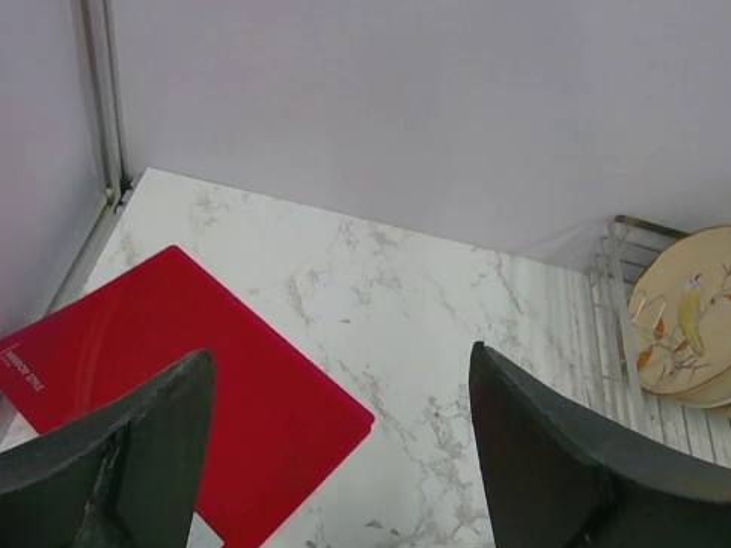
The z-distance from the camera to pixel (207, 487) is 52.3 centimeters.
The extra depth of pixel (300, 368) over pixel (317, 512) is 9.1 centimeters.
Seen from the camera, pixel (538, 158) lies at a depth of 69.0 centimeters.
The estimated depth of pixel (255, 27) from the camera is 60.3 centimeters.
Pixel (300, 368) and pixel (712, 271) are 46.5 centimeters apart.
